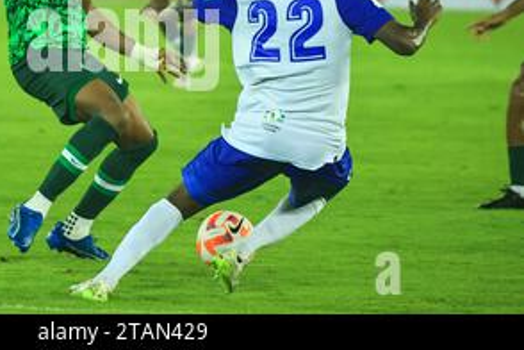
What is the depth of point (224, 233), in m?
9.36
